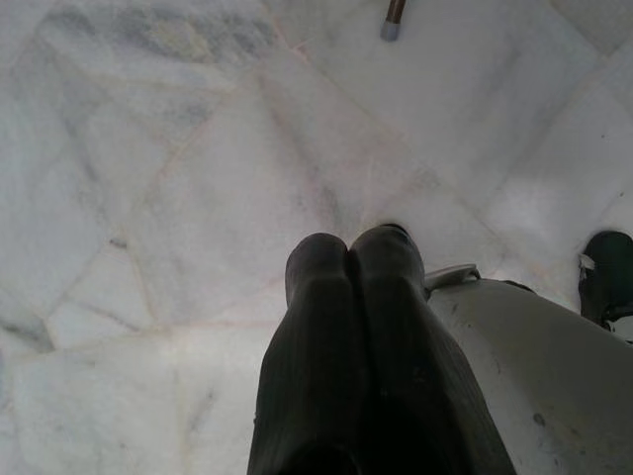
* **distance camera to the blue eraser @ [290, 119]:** No blue eraser in this image.
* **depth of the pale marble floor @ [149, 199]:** 666 mm.
